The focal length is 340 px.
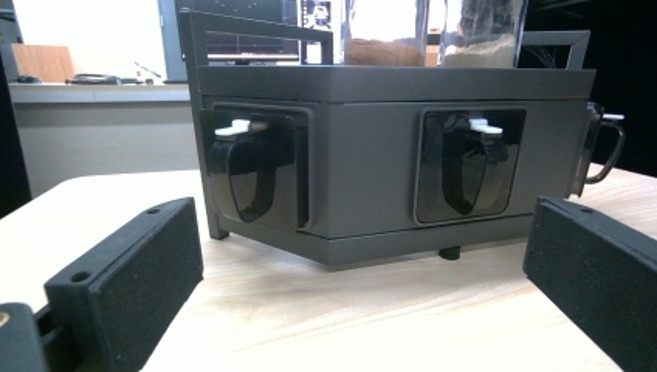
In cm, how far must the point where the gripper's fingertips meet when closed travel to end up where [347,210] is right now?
9.3

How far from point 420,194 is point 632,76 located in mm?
1405

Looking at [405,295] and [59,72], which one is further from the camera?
[59,72]

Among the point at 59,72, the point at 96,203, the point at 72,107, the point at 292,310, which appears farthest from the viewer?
the point at 59,72

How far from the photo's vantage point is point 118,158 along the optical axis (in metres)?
1.43

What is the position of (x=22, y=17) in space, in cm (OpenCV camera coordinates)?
(-269.8, -149.0, 296.1)

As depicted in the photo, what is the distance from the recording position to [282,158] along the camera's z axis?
19.7cm

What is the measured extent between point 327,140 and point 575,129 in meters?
0.20

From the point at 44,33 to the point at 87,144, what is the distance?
256.8cm

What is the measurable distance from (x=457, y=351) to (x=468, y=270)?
3.31 inches

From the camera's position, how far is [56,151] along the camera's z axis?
1.34m

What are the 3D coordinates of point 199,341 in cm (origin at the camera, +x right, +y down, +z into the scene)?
(-6.7, 8.0, 17.4)

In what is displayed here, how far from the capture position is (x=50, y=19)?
297.7cm

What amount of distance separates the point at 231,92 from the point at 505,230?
0.22 metres

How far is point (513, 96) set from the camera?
22.3cm

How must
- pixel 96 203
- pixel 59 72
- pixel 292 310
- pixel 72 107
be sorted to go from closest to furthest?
pixel 292 310, pixel 96 203, pixel 72 107, pixel 59 72

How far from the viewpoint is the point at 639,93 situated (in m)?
1.14

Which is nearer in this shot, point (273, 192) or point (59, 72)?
point (273, 192)

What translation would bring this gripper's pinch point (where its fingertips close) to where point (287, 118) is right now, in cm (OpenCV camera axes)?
(-3.3, -4.6, 7.6)

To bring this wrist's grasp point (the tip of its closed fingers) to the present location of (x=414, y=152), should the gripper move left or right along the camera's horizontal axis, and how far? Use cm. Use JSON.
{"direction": "right", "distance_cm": 4.4}

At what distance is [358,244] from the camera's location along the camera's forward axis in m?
0.22

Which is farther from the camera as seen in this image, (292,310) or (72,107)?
(72,107)

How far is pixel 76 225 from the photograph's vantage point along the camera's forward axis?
319 millimetres

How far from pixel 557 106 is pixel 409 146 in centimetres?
12.2

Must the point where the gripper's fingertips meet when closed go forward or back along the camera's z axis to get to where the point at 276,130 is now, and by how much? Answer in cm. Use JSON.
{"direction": "forward", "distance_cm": 8.0}

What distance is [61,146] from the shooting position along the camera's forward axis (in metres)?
1.34

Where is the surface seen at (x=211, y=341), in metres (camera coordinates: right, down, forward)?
(-0.061, 0.081, 0.174)
